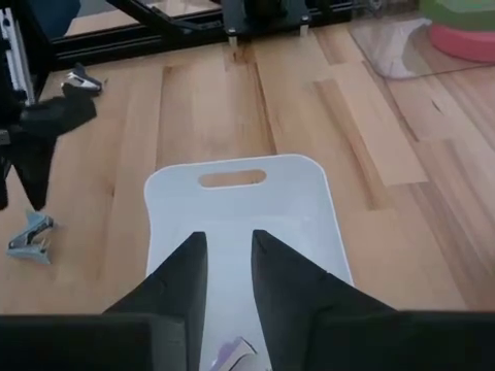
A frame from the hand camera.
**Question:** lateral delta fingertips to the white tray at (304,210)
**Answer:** right: 3.3 in

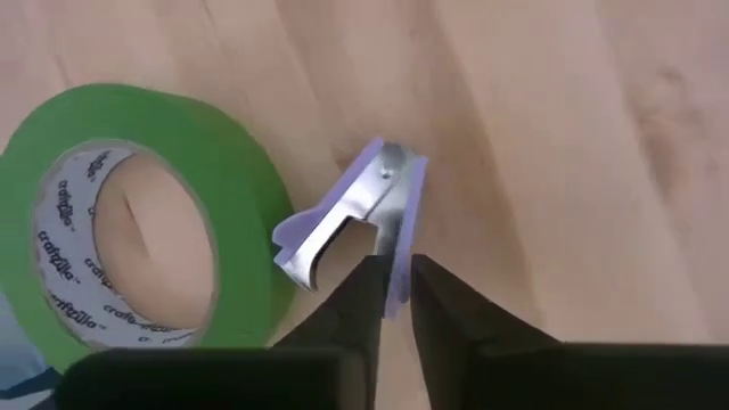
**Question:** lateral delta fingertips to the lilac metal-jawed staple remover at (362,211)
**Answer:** left: 0.4 in

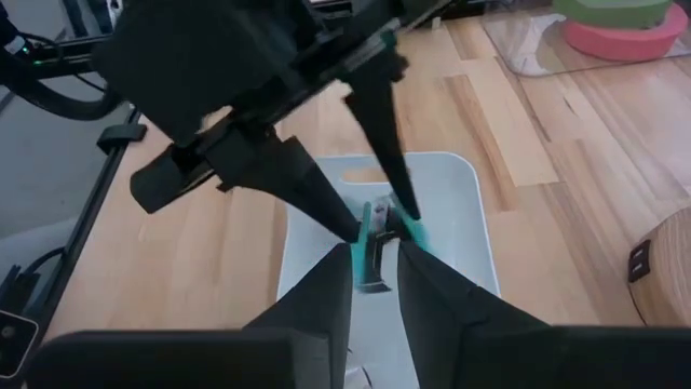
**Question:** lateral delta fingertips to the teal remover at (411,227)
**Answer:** right: 1.1 in

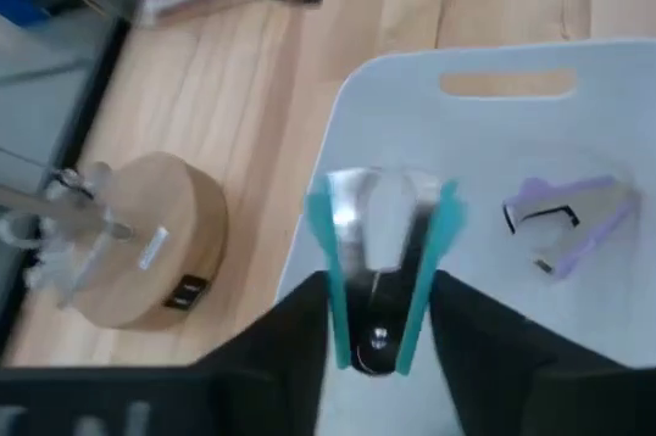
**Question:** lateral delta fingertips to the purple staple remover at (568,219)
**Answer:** right: 3.9 in

